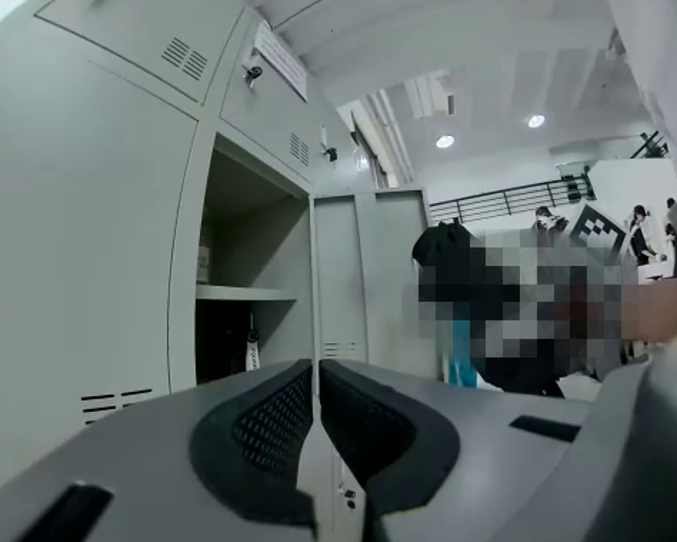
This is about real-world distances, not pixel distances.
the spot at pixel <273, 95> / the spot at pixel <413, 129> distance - 583.2 centimeters
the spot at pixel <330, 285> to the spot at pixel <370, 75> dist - 162.0 centimeters
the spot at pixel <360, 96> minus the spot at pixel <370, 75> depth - 19.1 centimeters
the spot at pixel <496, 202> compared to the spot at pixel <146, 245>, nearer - the spot at pixel <146, 245>
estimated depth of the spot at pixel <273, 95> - 36.1 centimeters
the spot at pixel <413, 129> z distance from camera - 476.8 centimeters
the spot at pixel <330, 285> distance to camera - 44.1 centimeters
